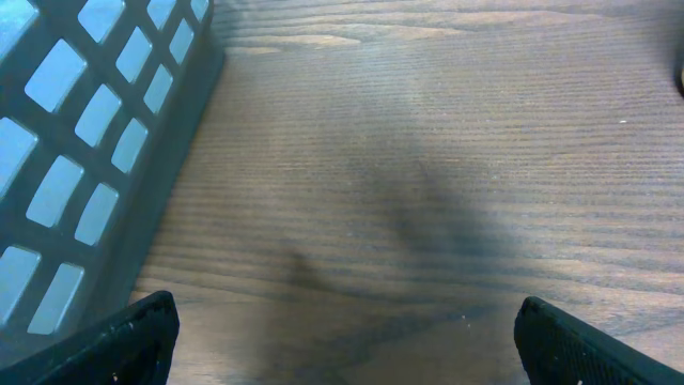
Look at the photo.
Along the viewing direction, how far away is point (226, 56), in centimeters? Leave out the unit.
26.5
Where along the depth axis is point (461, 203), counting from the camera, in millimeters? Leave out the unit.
181
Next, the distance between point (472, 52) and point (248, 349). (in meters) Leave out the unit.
0.221
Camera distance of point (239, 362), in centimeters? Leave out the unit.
16.3
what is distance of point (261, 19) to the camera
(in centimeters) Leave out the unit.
27.8
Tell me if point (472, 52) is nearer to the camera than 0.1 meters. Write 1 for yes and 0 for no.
0
